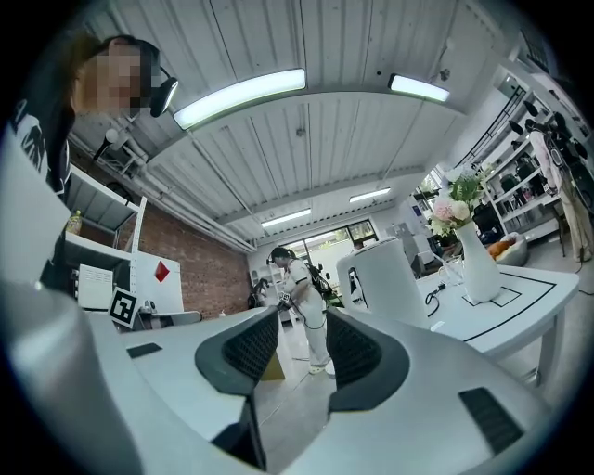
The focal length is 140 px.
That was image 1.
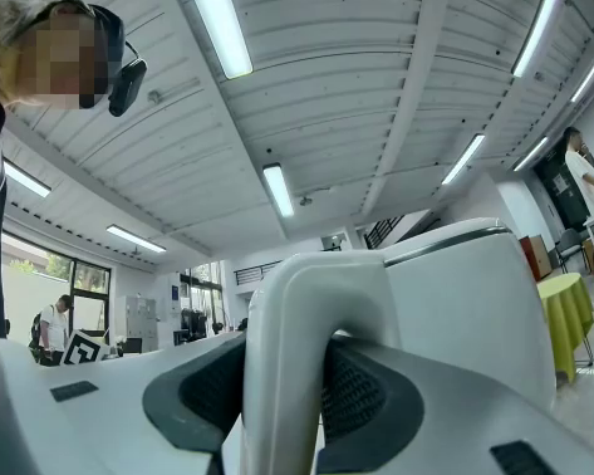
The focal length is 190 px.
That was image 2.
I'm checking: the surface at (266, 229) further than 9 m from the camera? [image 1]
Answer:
Nope.
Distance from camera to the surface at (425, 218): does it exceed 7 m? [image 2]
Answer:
Nope.
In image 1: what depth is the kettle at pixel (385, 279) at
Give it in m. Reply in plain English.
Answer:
0.29 m.
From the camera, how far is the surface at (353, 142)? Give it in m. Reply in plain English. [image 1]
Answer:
2.09 m.
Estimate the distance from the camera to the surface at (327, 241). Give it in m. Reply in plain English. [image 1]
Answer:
I'd say 4.68 m.
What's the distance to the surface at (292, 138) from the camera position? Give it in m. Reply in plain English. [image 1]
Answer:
Close to 1.78 m.
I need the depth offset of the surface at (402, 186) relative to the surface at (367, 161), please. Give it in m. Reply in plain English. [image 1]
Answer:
1.05 m more distance.
